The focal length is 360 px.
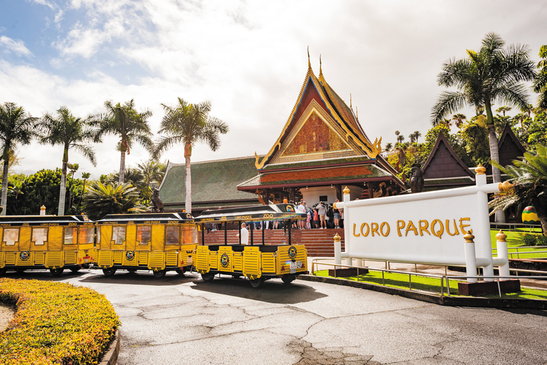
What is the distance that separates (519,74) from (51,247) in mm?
27180

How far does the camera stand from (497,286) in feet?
28.0

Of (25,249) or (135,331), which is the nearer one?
(135,331)

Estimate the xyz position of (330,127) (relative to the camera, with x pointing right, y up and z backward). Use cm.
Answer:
(426, 405, -2659)

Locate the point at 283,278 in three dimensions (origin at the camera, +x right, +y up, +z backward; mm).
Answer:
(331, -3067, -11453)

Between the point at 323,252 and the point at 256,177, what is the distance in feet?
36.6

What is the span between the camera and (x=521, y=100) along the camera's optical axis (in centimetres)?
2216

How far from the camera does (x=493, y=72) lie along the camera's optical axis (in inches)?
880

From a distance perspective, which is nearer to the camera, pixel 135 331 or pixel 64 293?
pixel 135 331

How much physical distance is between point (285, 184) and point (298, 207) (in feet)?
24.0

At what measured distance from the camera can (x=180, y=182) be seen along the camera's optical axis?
129ft

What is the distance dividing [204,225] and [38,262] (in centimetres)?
783

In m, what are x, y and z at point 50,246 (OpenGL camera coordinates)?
(-9.46, -2.70, -15.16)

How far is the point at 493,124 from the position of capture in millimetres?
22516

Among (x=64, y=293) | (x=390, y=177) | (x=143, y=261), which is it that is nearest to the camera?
(x=64, y=293)

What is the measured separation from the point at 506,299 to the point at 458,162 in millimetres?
23577

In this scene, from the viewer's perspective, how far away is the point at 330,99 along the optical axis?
90.3ft

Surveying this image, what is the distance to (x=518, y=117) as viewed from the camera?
2047 inches

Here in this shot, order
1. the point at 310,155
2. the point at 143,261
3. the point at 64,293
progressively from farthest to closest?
the point at 310,155, the point at 143,261, the point at 64,293

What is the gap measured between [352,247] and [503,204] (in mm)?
9514

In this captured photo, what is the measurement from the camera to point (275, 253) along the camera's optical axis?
10.8 metres

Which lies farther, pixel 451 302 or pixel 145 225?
pixel 145 225

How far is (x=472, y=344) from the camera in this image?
214 inches
